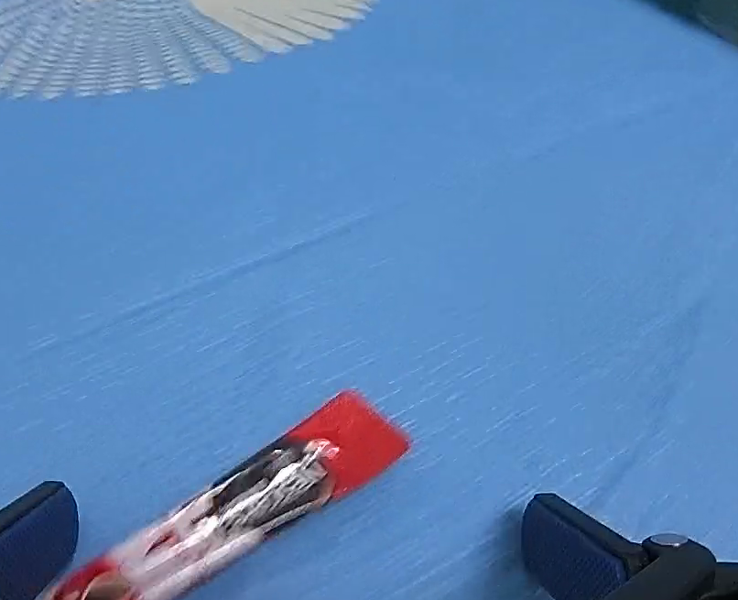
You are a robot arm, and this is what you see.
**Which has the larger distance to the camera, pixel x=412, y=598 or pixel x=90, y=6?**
pixel x=90, y=6

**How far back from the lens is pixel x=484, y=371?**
6.9 inches

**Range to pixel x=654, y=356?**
7.2 inches

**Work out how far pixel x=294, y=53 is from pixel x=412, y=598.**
9.5 inches

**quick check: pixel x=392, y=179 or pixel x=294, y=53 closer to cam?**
pixel x=392, y=179

